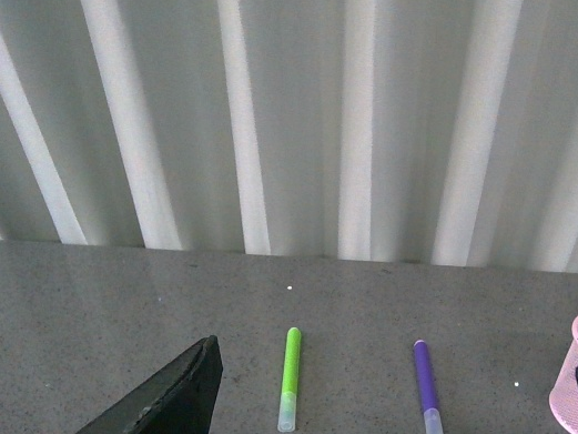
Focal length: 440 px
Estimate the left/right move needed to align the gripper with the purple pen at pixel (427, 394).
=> 6.5 cm to the right
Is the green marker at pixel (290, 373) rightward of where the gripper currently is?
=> no
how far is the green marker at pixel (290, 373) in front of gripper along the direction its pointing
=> 26.3 cm
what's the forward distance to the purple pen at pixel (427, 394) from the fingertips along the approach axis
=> 24.3 cm
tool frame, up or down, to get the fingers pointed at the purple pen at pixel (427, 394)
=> down
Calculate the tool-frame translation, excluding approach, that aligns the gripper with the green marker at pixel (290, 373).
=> 7.6 cm to the left, then 25.9 cm down
